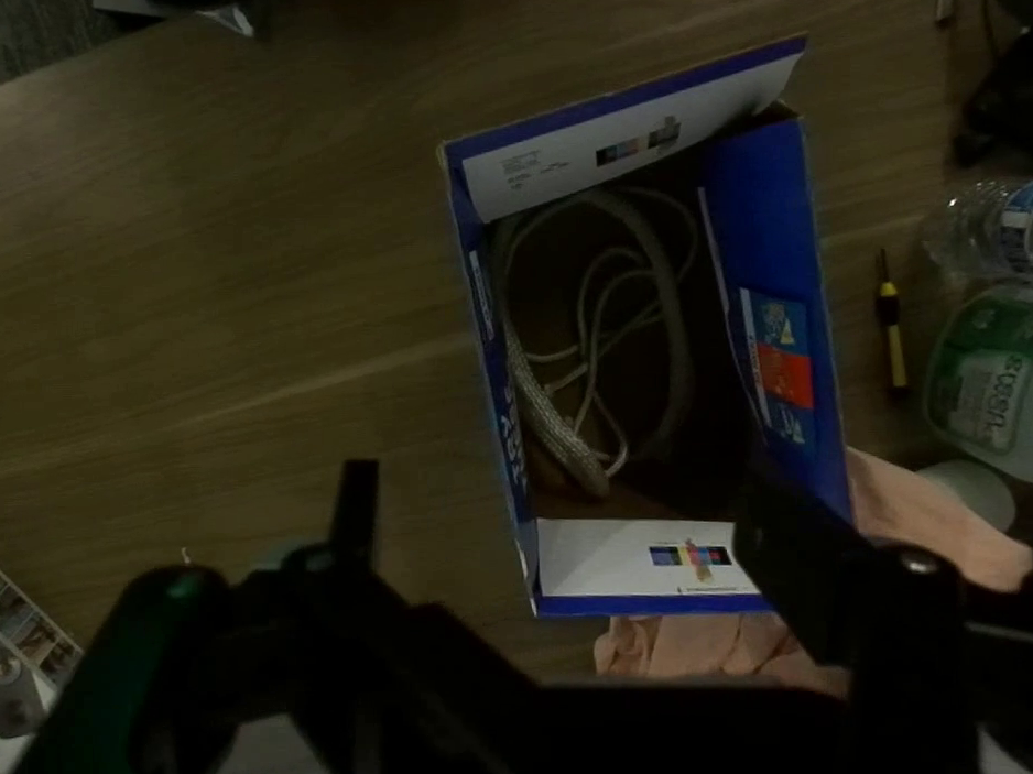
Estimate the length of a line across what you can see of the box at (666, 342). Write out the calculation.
Real size ~ 25.8 cm
Edges: (621, 91), (715, 611)
Size in the image = sqrt((715 - 621)**2 + (611 - 91)**2) = 528 px
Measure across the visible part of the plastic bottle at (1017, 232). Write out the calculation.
Real size ~ 5.7 cm
Edges: (1017, 181), (1017, 276)
Size in the image = 276 - 181 = 95 px
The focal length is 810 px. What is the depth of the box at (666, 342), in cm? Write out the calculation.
Distance from the camera = focal length * real size / size in the image = 810 * 25.8 / 528 = 39.6 cm
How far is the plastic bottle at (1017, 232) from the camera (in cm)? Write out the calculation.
Distance from the camera = focal length * real size / size in the image = 810 * 5.7 / 95 = 48.6 cm
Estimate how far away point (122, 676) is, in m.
0.094
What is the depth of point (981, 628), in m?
0.111
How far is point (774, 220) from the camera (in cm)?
37.7
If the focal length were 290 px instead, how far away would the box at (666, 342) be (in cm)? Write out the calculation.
Distance from the camera = focal length * real size / size in the image = 290 * 25.8 / 528 = 14.2 cm
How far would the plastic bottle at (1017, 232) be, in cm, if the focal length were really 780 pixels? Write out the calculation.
Distance from the camera = focal length * real size / size in the image = 780 * 5.7 / 95 = 46.8 cm
